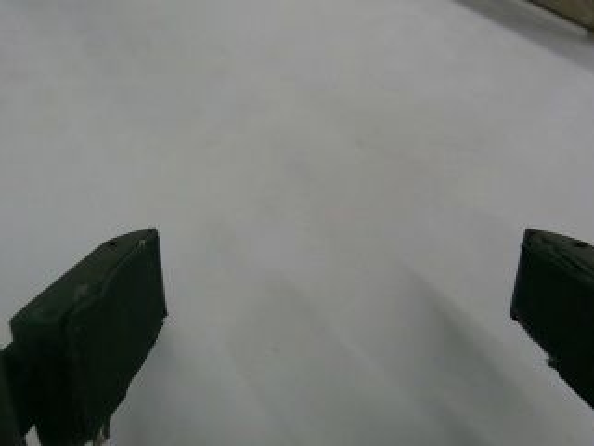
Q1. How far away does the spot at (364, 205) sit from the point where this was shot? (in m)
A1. Approximately 0.138 m.

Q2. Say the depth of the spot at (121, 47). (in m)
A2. About 0.183 m from the camera.

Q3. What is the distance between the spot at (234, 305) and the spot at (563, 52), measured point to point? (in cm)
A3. My estimate is 17.3 cm.

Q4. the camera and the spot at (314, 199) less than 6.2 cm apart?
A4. nope

